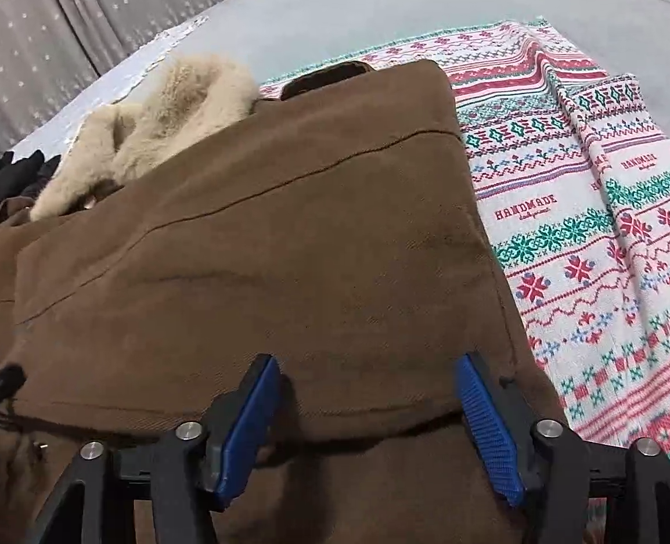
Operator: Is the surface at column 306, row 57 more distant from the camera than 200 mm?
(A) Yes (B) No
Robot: A
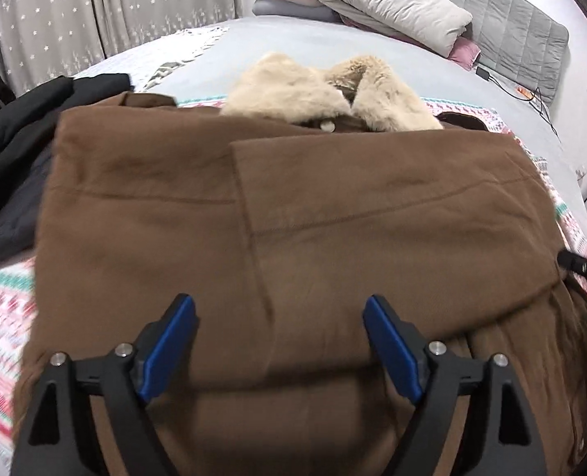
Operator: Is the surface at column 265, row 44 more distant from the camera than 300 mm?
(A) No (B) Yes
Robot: B
